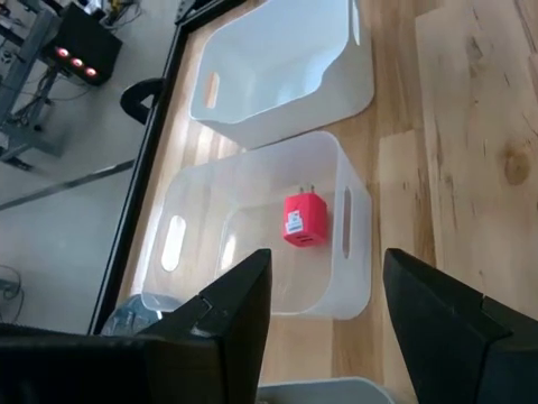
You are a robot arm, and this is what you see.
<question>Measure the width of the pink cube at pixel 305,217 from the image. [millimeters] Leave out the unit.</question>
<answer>42</answer>
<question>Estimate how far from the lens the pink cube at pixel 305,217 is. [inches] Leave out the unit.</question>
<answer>12.6</answer>
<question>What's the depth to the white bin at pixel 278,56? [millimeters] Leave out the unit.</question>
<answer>473</answer>
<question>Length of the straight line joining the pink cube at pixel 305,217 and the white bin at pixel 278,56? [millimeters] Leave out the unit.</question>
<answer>256</answer>
